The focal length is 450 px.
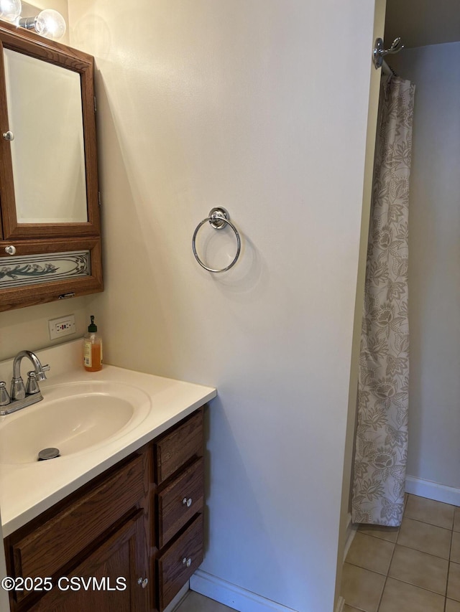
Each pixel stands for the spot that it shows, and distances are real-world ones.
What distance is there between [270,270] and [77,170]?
2.44 ft

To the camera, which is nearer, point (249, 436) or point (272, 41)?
point (272, 41)

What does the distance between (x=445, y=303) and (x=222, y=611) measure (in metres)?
1.62

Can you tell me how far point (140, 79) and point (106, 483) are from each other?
1.25 metres

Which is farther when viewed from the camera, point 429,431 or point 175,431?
point 429,431

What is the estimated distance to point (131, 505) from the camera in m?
1.23

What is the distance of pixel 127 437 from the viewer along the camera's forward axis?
120 centimetres

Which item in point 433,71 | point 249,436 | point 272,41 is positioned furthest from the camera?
point 433,71

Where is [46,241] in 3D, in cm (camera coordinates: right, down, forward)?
(-59, -21, 142)

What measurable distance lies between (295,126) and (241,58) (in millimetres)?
268

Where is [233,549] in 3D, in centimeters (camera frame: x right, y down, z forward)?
(1, 89, 162)

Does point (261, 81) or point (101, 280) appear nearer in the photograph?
point (261, 81)

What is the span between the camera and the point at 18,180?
132 cm

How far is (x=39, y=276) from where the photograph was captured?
1431 millimetres

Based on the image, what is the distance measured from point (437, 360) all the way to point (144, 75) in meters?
1.80

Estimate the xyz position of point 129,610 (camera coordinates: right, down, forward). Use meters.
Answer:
(-0.29, 0.87, 1.27)

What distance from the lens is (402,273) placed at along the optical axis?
1.92 metres

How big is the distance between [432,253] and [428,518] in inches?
50.4

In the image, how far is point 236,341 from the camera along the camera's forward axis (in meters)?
1.48

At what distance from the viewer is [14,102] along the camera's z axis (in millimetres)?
1277

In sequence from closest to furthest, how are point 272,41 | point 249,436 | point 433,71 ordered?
point 272,41 < point 249,436 < point 433,71

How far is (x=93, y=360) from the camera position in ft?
5.45

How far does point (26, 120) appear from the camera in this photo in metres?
1.32
